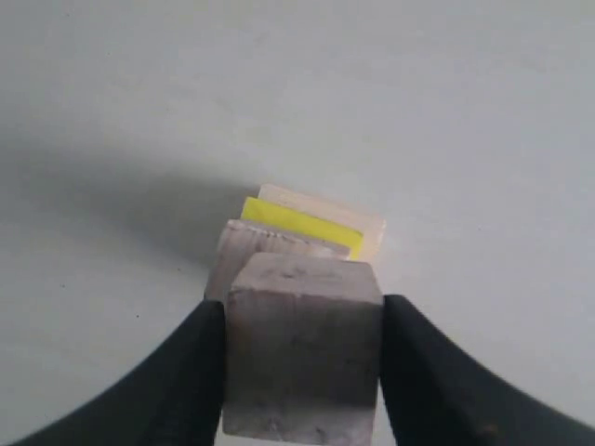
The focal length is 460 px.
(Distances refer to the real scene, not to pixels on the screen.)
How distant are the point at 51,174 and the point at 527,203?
1.247 ft

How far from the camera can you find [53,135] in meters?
0.392

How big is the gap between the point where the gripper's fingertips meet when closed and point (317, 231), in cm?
10.0

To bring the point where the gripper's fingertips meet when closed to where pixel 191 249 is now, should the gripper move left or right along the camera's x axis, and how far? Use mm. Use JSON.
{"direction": "left", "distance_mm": 86}

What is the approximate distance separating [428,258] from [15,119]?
1.189 ft

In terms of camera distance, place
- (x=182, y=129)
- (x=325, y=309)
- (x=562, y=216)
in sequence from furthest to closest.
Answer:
(x=182, y=129), (x=562, y=216), (x=325, y=309)

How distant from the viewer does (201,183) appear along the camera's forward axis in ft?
1.220

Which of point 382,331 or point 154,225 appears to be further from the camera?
point 154,225

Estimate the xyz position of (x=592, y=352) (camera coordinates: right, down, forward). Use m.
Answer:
(0.209, 0.104, 0.326)

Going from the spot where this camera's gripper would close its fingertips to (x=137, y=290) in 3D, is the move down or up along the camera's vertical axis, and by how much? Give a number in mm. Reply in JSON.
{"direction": "down", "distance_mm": 36}

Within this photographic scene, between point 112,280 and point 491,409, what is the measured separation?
1.187 feet

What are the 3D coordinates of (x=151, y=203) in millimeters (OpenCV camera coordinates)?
(-119, -2, 377)

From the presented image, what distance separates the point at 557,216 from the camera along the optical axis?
33.3cm

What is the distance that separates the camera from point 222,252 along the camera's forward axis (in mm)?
174

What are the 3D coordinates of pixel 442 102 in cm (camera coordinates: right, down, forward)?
(11.0, -7.7, 34.7)

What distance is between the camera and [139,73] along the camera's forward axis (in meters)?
0.383

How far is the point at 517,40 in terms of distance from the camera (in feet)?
1.123

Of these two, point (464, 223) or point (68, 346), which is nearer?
point (464, 223)

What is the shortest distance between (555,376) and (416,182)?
6.61 inches

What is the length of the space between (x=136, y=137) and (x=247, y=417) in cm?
34.9

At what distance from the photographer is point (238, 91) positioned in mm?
370

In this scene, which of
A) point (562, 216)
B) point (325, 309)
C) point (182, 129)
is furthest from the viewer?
point (182, 129)

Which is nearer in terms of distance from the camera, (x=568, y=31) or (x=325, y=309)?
(x=325, y=309)

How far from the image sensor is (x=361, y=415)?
6.8 centimetres

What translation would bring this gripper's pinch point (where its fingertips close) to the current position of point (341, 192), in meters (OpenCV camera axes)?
(0.034, -0.043, 0.235)

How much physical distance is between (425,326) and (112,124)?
1.157ft

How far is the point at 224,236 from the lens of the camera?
174 millimetres
